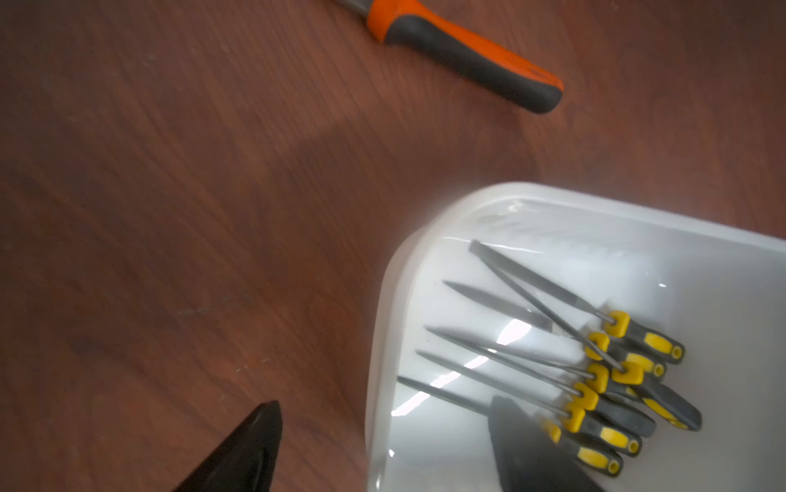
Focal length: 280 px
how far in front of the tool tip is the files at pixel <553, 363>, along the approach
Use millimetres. 65 millimetres
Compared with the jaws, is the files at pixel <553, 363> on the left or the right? right
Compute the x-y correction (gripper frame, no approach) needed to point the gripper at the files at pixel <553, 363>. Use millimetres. right: 106 millimetres, then down: 55 millimetres
